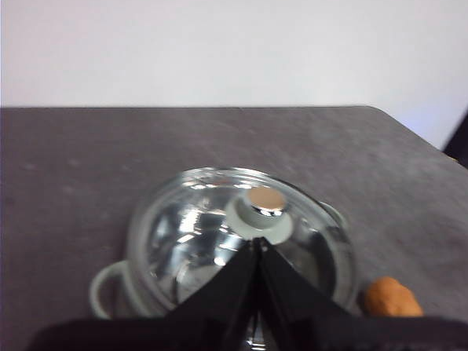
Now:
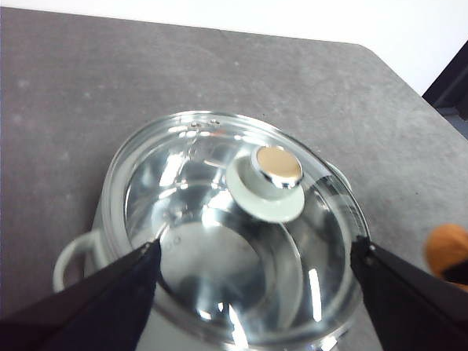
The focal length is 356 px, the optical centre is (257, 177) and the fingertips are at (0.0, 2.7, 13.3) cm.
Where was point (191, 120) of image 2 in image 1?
[201, 176]
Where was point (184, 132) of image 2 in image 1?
[194, 186]
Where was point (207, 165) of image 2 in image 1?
[217, 214]
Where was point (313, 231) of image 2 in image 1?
[305, 250]
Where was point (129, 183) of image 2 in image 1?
[151, 230]
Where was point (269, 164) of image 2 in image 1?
[258, 200]
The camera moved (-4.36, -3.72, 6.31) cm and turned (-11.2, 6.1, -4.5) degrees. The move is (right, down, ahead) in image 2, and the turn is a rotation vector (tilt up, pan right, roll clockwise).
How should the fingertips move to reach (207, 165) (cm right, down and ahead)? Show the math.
Same point in image 1: (217, 214)
Lens distortion: small
Corrected for the turn = (217, 214) rotated by (11.2, -6.1, 4.5) degrees = (178, 139)
Shift in x = 178 − 207 = -29 px
Pixels from centre = 178 − 257 = -79 px
Depth = (focal length × move right − pixels from centre × move ahead) ÷ shift = (356 × (-4.36) − (-79) × 6.31) ÷ (-29) = (-1552.16 − (-498.49)) ÷ (-29) = -1053.67 ÷ (-29) = 36.3 cm
Right of the camera = (x − centre x) × depth ÷ focal length = (207 − 257) × 36.3 ÷ 356 = -5.1 cm
Down from the camera = (y − centre y) × depth ÷ focal length = (165 − 177) × 36.3 ÷ 356 = -1.2 cm
Offset = (right, down, depth) − fingertips = (-5.1, -1.2, 36.3) − (0.0, 2.7, 13.3) = (-5.1, -3.9, 23.0) cm
Would closing now pinch that exact spot? no
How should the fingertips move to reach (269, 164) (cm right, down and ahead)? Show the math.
Same point in image 1: (258, 200)
Lens distortion: small
Corrected for the turn = (258, 200) rotated by (11.2, -6.1, 4.5) degrees = (221, 129)
Shift in x = 221 − 269 = -48 px
Pixels from centre = 221 − 257 = -36 px
Depth = (focal length × move right − pixels from centre × move ahead) ÷ shift = (356 × (-4.36) − (-36) × 6.31) ÷ (-48) = (-1552.16 − (-227.16)) ÷ (-48) = -1325 ÷ (-48) = 27.6 cm
Right of the camera = (x − centre x) × depth ÷ focal length = (269 − 257) × 27.6 ÷ 356 = 0.9 cm
Down from the camera = (y − centre y) × depth ÷ focal length = (164 − 177) × 27.6 ÷ 356 = -1.0 cm
Offset = (right, down, depth) − fingertips = (0.9, -1.0, 27.6) − (0.0, 2.7, 13.3) = (0.9, -3.7, 14.3) cm
Would closing now pinch that exact spot? no
